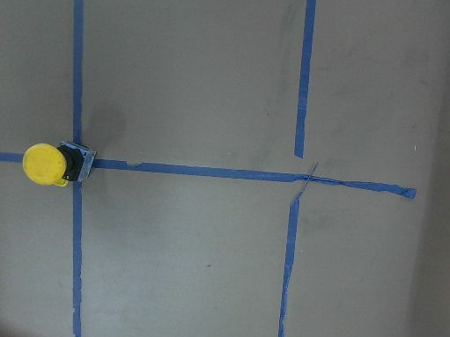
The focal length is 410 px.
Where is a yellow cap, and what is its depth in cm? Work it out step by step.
Location: (44, 160)
Opposite edges: (23, 164), (66, 164)
Apparent span = 66 - 23 = 43 px
Actual span ≈ 3.8 cm
Distance = focal length * actual span / apparent span = 410 * 3.8 / 43 = 36.2 cm
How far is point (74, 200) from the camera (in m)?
0.456
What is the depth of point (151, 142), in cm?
44.7
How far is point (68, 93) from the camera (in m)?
0.438
